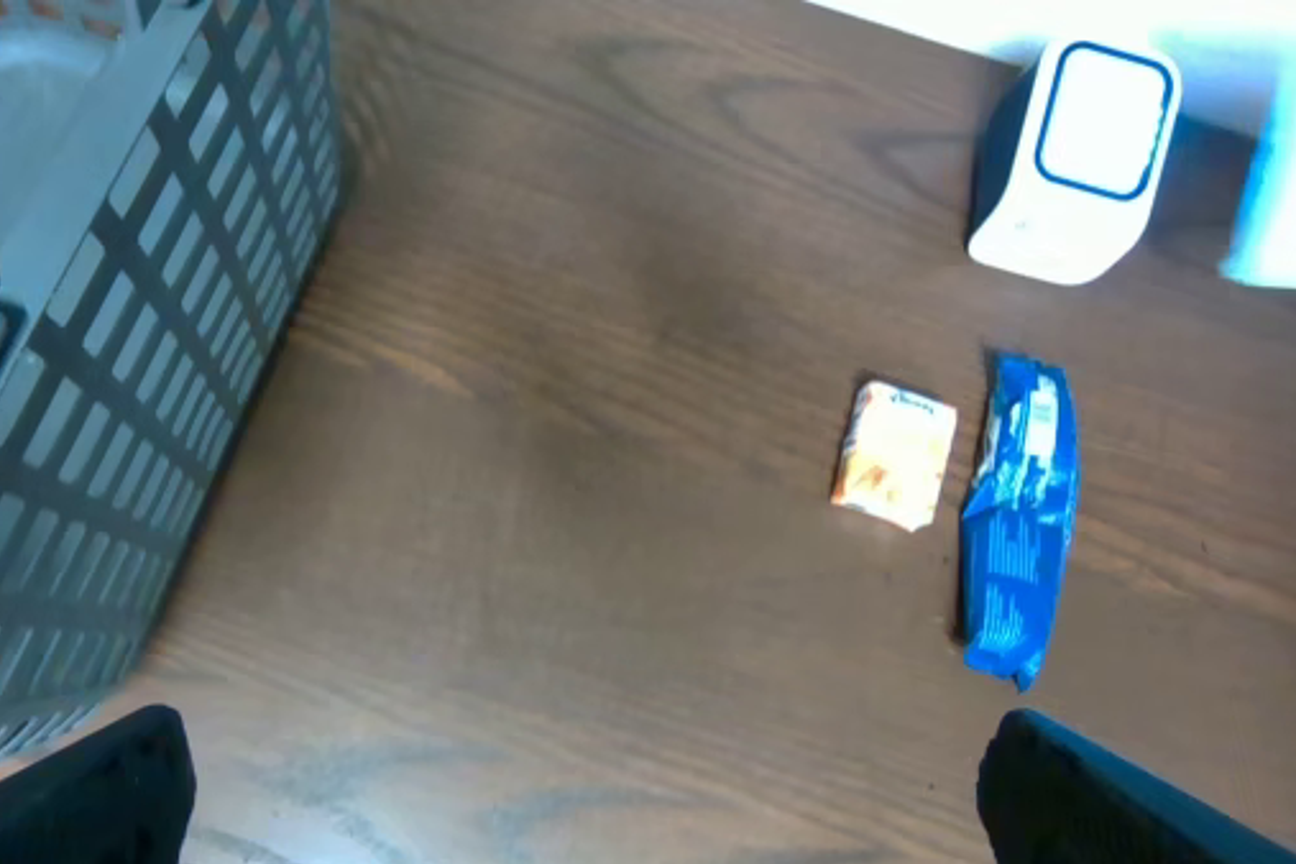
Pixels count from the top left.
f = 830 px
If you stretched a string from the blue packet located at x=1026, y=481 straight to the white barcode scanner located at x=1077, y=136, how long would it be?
~20.6 centimeters
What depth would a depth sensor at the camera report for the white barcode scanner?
Somewhere near 48.2 centimeters.
